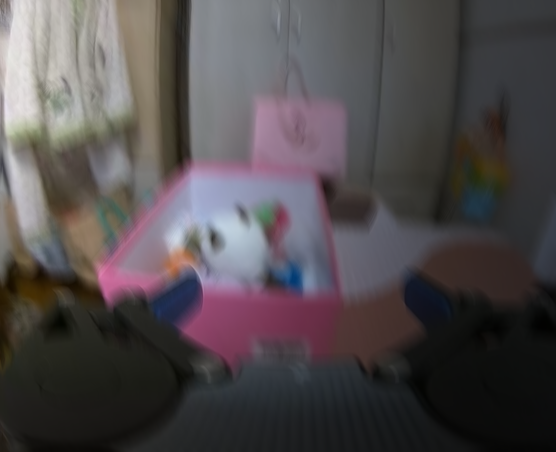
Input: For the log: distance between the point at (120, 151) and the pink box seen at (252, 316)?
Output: about 1.200m
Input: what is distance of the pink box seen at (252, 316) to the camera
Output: about 0.234m
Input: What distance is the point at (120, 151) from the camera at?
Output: about 1.180m
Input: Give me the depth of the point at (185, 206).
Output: about 0.476m
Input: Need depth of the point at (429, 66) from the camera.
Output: about 1.017m
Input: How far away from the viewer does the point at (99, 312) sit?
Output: about 0.085m
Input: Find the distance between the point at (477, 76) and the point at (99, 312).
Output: about 1.295m
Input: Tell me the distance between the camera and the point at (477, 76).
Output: about 0.919m
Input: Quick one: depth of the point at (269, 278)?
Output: about 0.357m
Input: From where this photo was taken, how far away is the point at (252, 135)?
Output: about 1.015m
